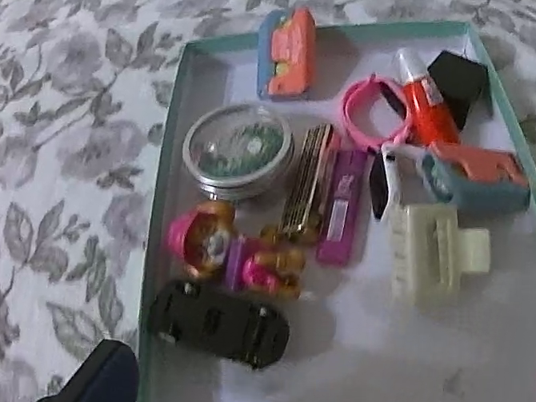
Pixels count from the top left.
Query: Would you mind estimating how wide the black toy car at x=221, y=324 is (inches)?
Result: 1.4 in
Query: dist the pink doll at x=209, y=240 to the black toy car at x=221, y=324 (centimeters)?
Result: 4.6 cm
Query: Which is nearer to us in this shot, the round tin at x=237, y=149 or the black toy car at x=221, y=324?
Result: The black toy car
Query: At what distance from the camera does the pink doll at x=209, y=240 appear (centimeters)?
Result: 25.6 cm
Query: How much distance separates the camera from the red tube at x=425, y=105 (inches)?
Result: 12.0 in
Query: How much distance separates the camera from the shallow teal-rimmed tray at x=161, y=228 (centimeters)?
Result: 27.8 cm
